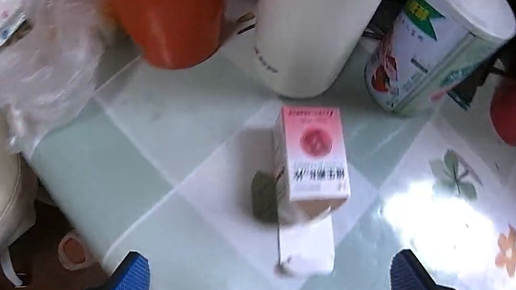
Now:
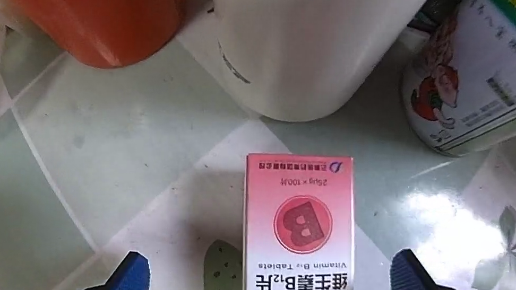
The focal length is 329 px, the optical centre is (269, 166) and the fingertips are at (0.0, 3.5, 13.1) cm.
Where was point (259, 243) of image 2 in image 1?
[293, 153]
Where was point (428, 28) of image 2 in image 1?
[380, 37]
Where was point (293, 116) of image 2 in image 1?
[301, 93]
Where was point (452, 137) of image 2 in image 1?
[399, 100]
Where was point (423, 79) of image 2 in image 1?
[377, 67]
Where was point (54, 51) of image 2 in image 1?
[126, 59]
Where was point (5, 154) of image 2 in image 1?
[93, 128]
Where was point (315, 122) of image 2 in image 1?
[314, 98]
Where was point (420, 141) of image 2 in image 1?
[381, 109]
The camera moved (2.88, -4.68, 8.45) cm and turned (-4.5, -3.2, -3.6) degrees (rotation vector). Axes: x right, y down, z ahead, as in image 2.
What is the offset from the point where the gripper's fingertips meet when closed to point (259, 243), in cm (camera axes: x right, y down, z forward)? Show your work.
Same point in image 1: (293, 153)
Lens distortion: small
Corrected for the turn = (293, 153) rotated by (4.5, 3.2, 3.6) degrees = (313, 129)
Shift in y = 129 - 243 = -114 px
Pixels from centre = 129 - 166 = -37 px
Depth = (focal length × move down - pixels from centre × move ahead) / shift = (329 × (-4.68) - (-37) × 8.45) / (-114) = (-1539.72 - (-312.65)) / (-114) = -1227.07 / (-114) = 10.8 cm
Right of the camera = (x - centre x) × depth / focal length = (259 - 269) × 10.8 / 329 = -0.3 cm
Down from the camera = (y - centre y) × depth / focal length = (243 - 166) × 10.8 / 329 = 2.5 cm
Offset = (right, down, depth) - fingertips = (-0.3, 2.5, 10.8) - (0.0, 3.5, 13.1) = (-0.3, -1.0, -2.3) cm
Between the fingers? maybe
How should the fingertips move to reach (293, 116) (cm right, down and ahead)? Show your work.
Same point in image 1: (301, 93)
Lens distortion: small
Corrected for the turn = (301, 93) rotated by (4.5, 3.2, 3.6) degrees = (326, 68)
Shift in y = 68 - 116 = -48 px
Pixels from centre = 68 - 166 = -98 px
Depth = (focal length × move down - pixels from centre × move ahead) / shift = (329 × (-4.68) - (-98) × 8.45) / (-48) = (-1539.72 - (-828.1)) / (-48) = -711.62 / (-48) = 14.8 cm
Right of the camera = (x - centre x) × depth / focal length = (293 - 269) × 14.8 / 329 = 1.1 cm
Down from the camera = (y - centre y) × depth / focal length = (116 - 166) × 14.8 / 329 = -2.2 cm
Offset = (right, down, depth) - fingertips = (1.1, -2.2, 14.8) - (0.0, 3.5, 13.1) = (1.1, -5.7, 1.7) cm
Between the fingers? no
